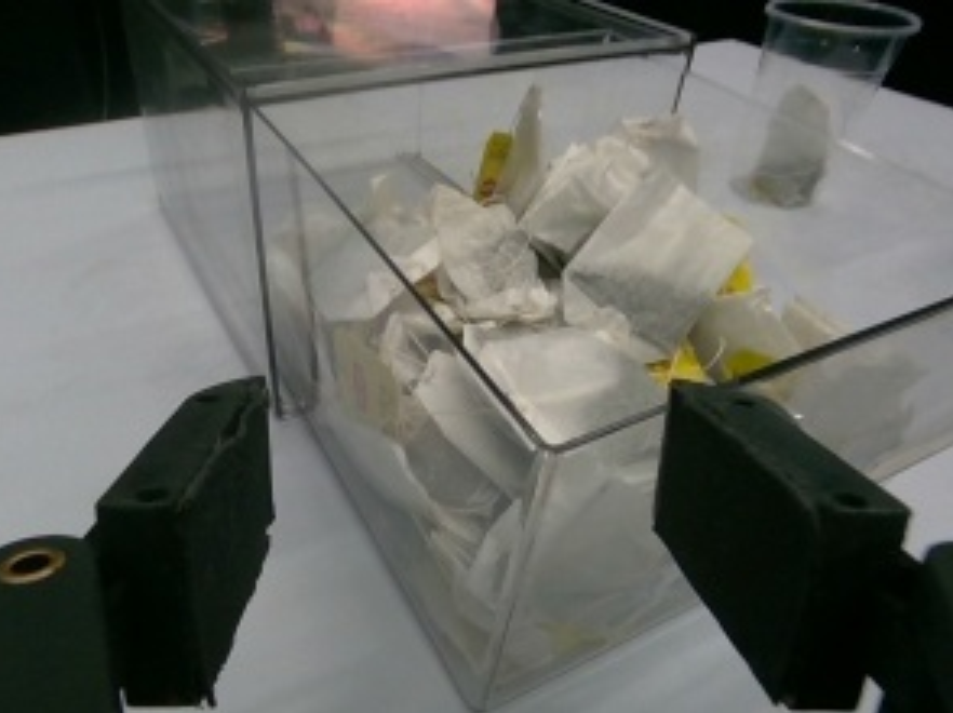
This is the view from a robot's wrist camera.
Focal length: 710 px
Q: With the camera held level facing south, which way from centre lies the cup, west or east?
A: west
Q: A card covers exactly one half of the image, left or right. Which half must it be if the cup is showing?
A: left
